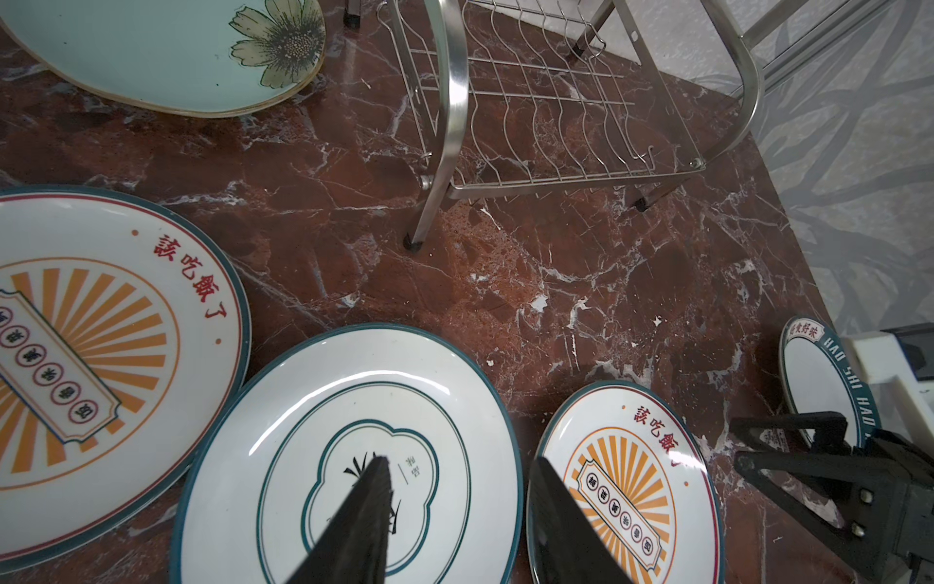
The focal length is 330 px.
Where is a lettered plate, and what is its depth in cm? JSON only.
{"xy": [124, 315], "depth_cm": 19.3}
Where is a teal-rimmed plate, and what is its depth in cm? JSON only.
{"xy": [620, 448], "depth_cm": 30.0}
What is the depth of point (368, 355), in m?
0.229
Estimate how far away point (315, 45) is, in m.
0.280
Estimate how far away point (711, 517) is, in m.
0.303
